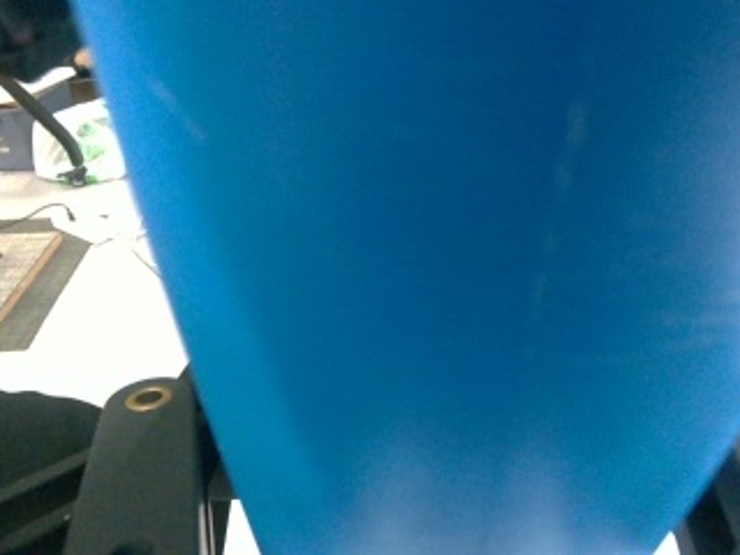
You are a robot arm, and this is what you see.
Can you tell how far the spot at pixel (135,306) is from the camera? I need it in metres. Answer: 1.67
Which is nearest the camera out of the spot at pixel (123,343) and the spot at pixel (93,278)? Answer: spot at pixel (123,343)
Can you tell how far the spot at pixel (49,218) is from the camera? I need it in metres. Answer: 2.25
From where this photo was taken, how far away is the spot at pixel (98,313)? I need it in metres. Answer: 1.66
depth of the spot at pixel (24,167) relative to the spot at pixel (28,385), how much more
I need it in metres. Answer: 1.39
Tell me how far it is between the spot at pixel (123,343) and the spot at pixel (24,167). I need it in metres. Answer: 1.93
